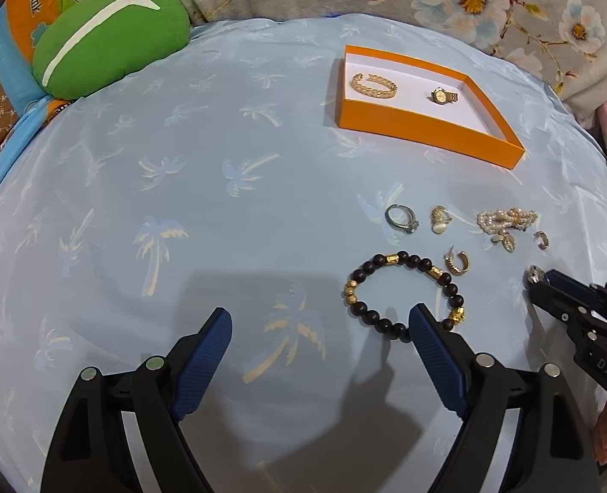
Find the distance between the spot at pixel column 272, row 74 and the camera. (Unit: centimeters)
About 28.9 centimeters.
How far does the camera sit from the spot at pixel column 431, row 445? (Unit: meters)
About 0.096 meters.
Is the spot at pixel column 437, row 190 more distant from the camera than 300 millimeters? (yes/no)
No.
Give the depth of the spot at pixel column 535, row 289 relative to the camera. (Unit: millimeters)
About 131 millimeters.
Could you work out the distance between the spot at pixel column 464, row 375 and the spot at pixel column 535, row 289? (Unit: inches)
About 5.3 inches.
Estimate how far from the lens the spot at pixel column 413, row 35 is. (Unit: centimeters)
About 34.5 centimeters.
